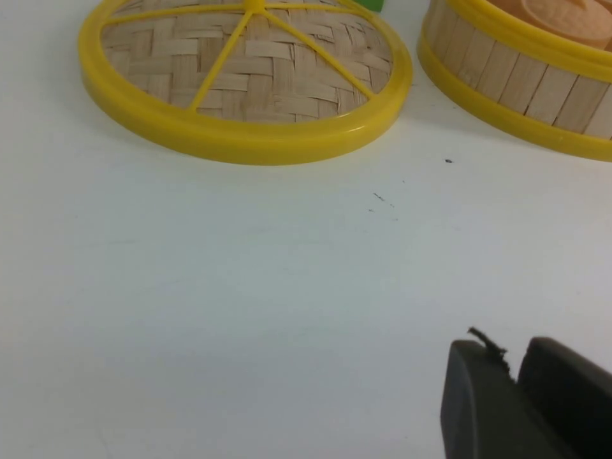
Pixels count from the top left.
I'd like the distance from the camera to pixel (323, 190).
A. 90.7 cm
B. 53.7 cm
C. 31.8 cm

C

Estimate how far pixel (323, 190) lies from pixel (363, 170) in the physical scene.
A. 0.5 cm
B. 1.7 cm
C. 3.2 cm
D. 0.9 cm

C

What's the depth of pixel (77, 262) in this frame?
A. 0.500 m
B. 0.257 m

B

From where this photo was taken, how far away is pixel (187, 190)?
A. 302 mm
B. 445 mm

A

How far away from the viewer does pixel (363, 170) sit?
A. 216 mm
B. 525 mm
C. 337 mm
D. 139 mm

C

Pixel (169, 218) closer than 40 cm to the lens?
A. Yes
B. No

A

